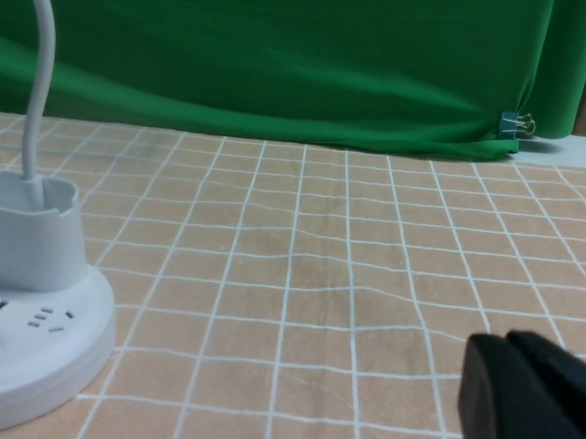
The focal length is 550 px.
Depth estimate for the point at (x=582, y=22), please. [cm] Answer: Around 55.7cm.
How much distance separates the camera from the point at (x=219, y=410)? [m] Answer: I'd say 0.307m.
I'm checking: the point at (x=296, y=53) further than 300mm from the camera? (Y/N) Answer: Y
